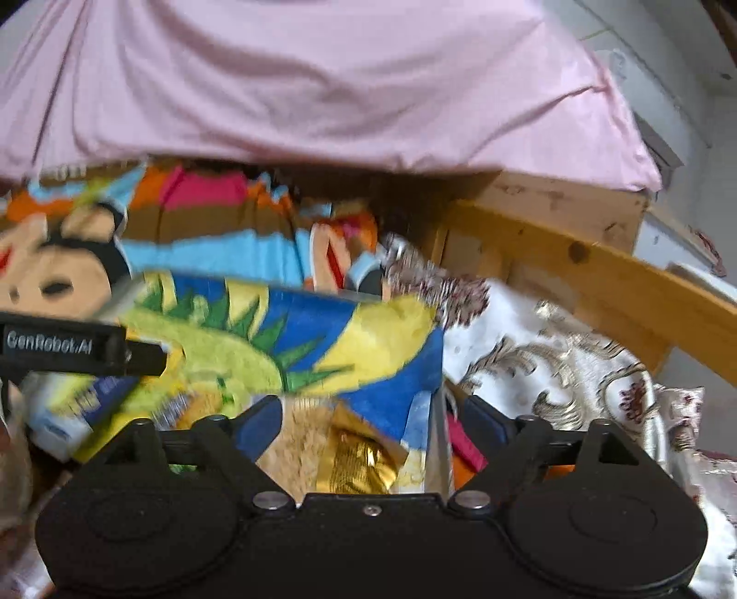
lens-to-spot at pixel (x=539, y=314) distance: 302 mm
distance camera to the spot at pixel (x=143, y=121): 443 mm
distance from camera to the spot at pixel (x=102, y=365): 101 mm
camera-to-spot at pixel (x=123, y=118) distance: 432 mm
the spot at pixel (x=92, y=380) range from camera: 221 mm
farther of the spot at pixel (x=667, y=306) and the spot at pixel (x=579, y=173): the spot at pixel (x=579, y=173)
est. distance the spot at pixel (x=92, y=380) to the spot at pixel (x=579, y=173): 711 mm
